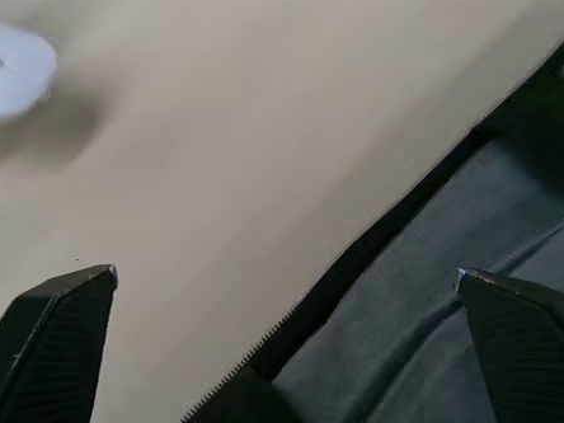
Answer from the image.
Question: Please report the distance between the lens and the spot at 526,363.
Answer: 8.1 cm.

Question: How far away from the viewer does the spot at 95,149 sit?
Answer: 22.4 cm.

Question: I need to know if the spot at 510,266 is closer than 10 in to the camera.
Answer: Yes.

